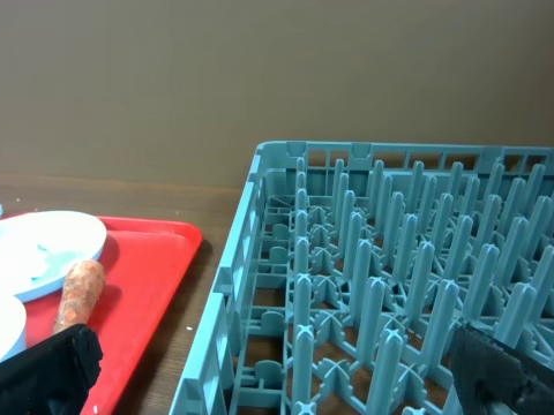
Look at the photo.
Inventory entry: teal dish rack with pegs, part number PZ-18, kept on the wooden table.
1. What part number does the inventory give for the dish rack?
The inventory gives the part number PZ-18.
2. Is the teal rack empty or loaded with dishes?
The part of the rack in view is empty.
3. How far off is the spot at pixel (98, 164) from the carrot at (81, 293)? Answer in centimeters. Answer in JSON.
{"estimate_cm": 38.3}
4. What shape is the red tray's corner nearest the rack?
Rounded
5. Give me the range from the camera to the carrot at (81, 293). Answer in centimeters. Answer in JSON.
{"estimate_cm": 34.5}
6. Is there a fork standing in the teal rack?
No, there is no fork in the rack.
